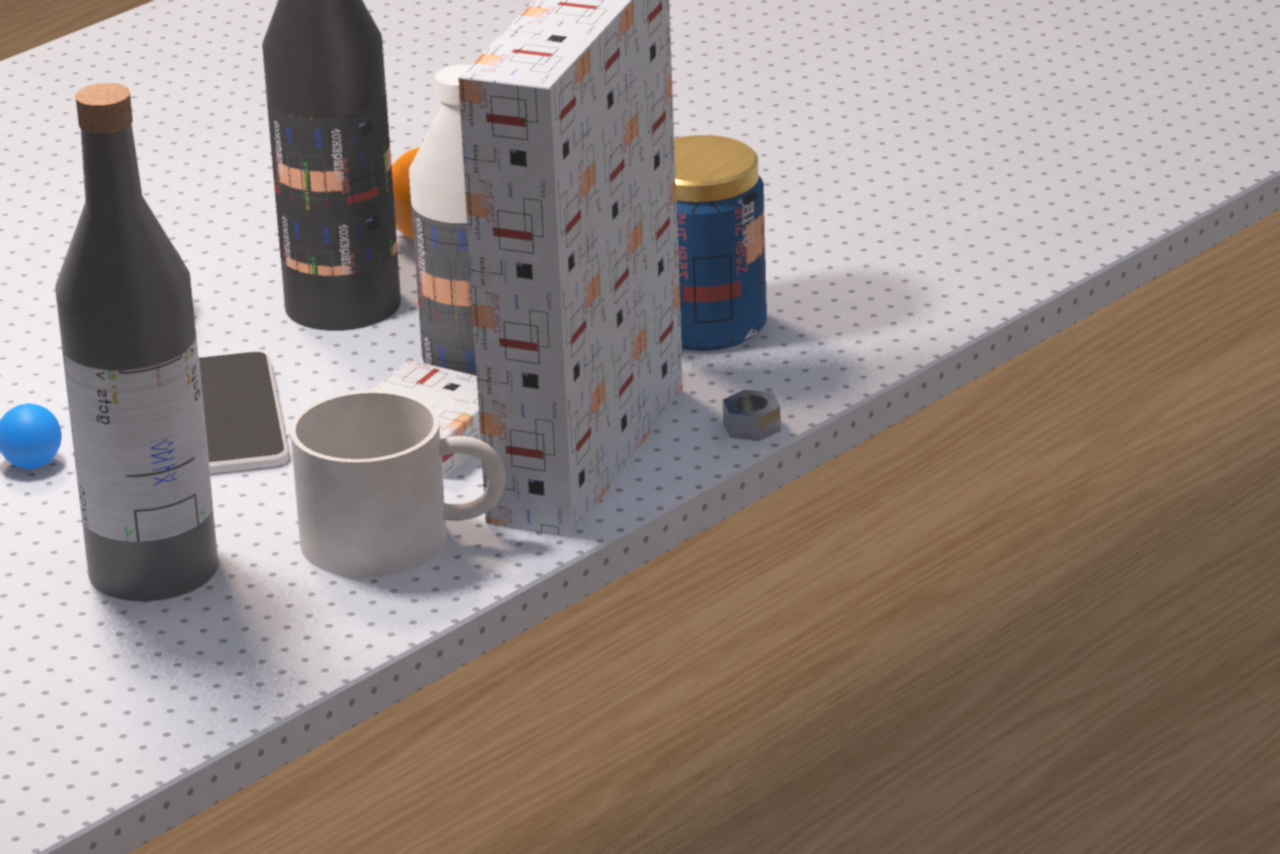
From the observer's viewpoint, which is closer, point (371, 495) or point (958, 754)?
point (371, 495)

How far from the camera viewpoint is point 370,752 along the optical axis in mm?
3680

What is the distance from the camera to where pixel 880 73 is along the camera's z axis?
297.5 cm

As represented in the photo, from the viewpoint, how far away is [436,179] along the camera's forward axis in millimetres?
2495

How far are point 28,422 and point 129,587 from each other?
0.566 feet

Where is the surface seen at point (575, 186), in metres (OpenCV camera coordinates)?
(-0.036, -0.136, 2.328)

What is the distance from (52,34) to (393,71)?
2.215m

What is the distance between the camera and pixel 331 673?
2.285m

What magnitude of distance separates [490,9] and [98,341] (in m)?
0.886

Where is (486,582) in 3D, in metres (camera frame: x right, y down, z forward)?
(-0.088, 0.089, 2.365)

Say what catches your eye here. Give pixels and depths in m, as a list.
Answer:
- mug [378, 482]: 2.346 m
- box [571, 249]: 2.336 m

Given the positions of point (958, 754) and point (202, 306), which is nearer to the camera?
point (202, 306)

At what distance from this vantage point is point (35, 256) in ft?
9.055

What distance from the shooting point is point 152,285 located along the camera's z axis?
7.465 ft

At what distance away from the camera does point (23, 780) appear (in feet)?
7.221

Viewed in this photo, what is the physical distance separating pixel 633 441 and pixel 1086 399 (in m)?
1.786

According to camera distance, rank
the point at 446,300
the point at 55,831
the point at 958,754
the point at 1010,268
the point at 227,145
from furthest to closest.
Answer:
the point at 958,754, the point at 227,145, the point at 1010,268, the point at 446,300, the point at 55,831

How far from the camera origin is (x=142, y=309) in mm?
2273
